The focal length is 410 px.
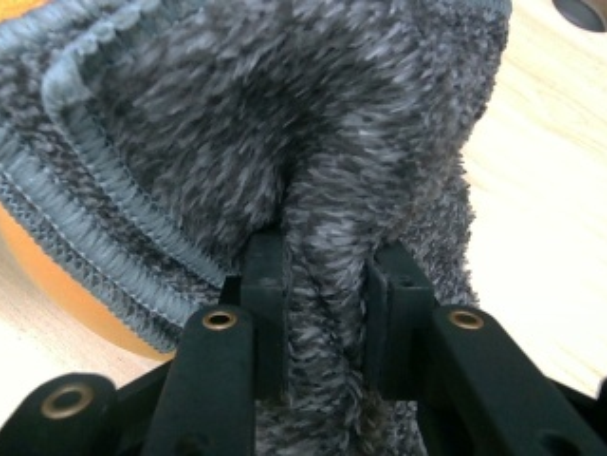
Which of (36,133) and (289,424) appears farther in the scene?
(289,424)

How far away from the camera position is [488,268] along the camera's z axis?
19.9 cm

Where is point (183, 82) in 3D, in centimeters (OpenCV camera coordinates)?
(-2.0, -2.4, 6.8)

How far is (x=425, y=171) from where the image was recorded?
8.7 cm

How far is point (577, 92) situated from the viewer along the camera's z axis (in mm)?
243

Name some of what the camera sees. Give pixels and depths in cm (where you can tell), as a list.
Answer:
- orange plush (59,285)
- grey knit sock (279,122): 8.2 cm

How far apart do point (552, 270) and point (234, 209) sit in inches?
7.05

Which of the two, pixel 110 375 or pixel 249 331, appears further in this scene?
pixel 110 375

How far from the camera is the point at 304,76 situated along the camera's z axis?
7.6cm

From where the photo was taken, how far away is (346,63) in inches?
2.97

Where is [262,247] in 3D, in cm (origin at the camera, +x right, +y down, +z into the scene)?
(-0.9, 0.4, 8.6)

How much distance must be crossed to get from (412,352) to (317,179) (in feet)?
0.126

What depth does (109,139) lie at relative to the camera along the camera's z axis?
0.224 feet

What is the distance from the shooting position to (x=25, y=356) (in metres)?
0.163

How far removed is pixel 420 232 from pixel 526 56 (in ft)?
0.638

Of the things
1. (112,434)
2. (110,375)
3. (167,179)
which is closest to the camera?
(112,434)

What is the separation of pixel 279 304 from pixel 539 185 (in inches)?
7.71

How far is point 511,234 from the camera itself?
20.7cm
